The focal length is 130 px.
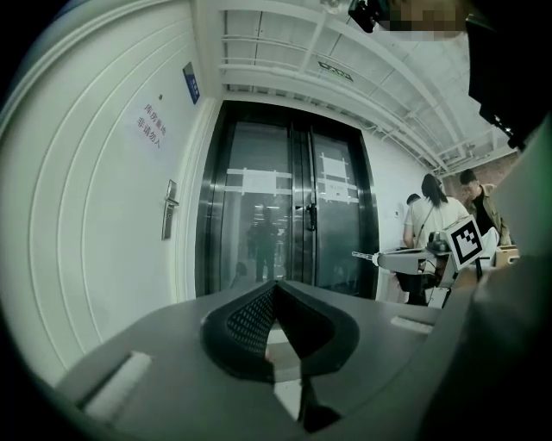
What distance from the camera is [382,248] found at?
121.7 cm

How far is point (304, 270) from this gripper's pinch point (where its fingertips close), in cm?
117.6

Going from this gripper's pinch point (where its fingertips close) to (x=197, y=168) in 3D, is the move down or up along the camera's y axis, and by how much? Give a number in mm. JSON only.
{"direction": "up", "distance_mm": 412}

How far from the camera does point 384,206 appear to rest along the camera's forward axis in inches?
51.08

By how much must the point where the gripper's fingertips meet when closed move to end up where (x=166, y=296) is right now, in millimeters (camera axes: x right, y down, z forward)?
(-620, 395, 439)

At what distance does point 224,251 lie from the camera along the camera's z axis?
109.1cm

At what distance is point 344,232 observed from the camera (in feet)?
4.219

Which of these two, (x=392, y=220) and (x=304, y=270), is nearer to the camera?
(x=304, y=270)

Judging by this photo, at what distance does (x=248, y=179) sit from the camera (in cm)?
119.6

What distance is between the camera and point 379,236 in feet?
3.991

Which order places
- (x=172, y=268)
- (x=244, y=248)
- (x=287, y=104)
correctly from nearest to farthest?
1. (x=172, y=268)
2. (x=244, y=248)
3. (x=287, y=104)

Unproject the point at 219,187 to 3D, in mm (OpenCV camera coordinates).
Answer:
(-506, -291, 1136)

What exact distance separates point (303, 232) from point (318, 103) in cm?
168.8

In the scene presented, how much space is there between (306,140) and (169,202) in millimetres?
1444

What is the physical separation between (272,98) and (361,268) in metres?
2.288

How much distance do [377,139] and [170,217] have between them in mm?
2579

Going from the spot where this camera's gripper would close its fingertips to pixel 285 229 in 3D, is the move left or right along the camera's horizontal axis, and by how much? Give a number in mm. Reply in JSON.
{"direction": "right", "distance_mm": 102}

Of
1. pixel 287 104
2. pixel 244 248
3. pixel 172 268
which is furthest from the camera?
pixel 287 104

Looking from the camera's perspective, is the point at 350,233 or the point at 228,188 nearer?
the point at 228,188

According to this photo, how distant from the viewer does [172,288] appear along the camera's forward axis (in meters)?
0.616

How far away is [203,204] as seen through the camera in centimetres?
100.2

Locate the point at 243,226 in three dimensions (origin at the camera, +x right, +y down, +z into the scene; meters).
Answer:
(-0.273, 0.068, 1.145)

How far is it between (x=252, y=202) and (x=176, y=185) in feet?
2.122

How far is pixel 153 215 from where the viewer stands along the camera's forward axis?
496mm

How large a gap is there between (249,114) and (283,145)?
1.950 ft

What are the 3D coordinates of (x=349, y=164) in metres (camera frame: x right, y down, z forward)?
(0.940, -0.670, 1.418)
